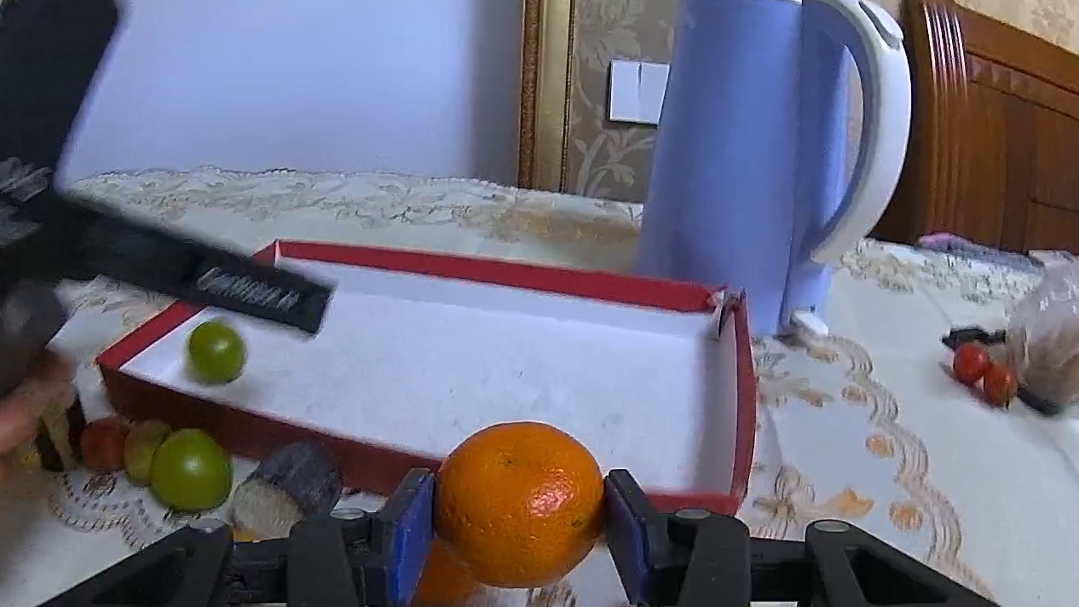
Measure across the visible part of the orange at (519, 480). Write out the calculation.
Actual size ~ 3.7 cm
Edge pixels: (519, 422), (519, 587)
Size in pixels = 587 - 422 = 165 px
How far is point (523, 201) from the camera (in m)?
0.662
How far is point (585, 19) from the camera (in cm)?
84.4
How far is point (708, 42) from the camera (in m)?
0.363
